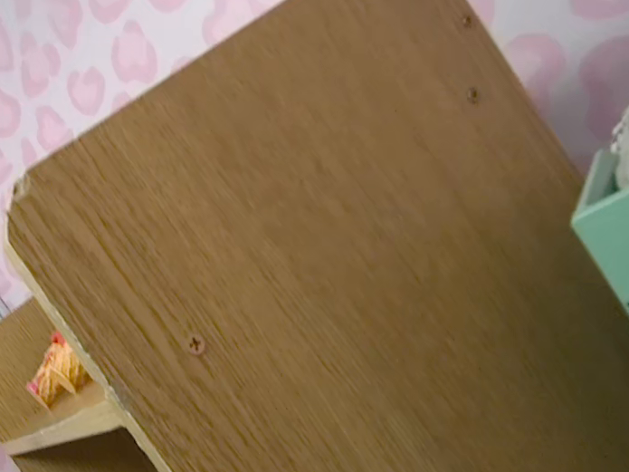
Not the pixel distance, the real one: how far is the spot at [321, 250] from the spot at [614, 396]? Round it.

Roughly 17 centimetres.

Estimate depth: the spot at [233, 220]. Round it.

Roughly 24 centimetres.

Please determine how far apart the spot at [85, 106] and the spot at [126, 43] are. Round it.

Roughly 10 centimetres.

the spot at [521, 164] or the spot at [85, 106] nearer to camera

The spot at [521, 164].

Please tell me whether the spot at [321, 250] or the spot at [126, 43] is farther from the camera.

The spot at [126, 43].

